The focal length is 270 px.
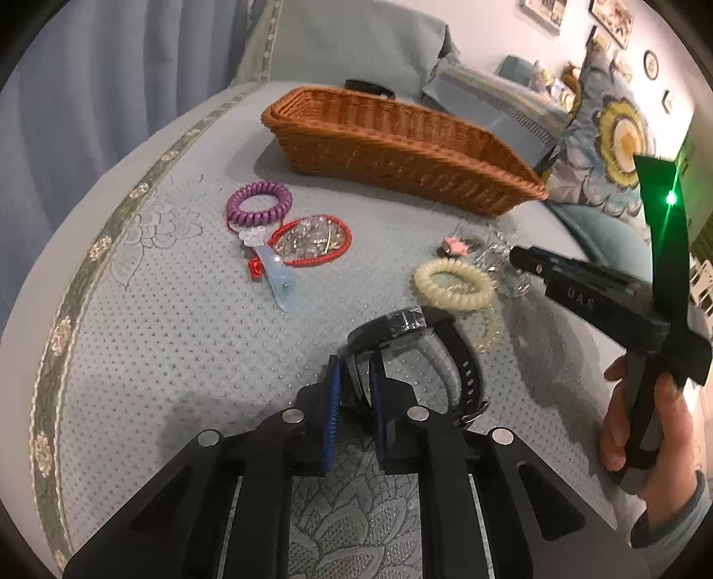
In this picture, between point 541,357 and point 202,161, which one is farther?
point 202,161

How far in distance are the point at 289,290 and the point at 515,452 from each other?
139 mm

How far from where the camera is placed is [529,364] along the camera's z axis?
156 millimetres

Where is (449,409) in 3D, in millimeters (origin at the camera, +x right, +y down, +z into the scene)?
(49, 60, 128)

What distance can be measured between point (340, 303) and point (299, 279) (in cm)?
3.0

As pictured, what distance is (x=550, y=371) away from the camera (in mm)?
156

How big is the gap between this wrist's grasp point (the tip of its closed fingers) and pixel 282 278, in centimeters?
7.1

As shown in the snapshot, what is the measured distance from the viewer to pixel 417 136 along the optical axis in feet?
1.076

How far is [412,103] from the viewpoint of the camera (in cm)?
79.8

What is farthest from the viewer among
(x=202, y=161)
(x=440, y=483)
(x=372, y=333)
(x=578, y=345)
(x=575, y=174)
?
(x=575, y=174)

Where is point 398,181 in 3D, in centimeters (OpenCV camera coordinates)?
(4.0, -10.6, 24.1)

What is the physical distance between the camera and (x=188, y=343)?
0.125 meters

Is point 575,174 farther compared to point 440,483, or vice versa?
point 575,174

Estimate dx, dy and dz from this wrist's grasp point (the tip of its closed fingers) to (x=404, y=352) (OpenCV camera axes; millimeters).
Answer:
(27, -3, 16)

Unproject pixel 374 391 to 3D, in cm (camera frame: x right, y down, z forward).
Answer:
(0.6, 3.4, 9.1)

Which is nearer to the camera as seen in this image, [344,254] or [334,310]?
[334,310]

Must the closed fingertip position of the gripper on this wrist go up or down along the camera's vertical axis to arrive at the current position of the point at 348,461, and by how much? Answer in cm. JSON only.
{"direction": "down", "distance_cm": 4.0}

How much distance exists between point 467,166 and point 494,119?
0.554 metres

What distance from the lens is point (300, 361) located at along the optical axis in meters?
0.133

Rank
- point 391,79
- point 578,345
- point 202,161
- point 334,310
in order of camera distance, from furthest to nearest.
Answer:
point 391,79, point 202,161, point 578,345, point 334,310

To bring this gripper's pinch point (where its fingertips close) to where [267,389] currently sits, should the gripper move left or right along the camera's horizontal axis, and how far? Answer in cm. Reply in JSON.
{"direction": "left", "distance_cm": 4.2}

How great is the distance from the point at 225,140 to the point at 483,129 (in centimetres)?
35.8

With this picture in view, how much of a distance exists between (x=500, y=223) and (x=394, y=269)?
17.1 cm

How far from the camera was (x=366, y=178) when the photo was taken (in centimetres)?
24.1

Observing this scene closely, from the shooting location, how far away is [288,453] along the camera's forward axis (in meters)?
0.063

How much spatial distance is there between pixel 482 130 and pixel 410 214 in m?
0.231

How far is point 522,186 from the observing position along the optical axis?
0.675ft
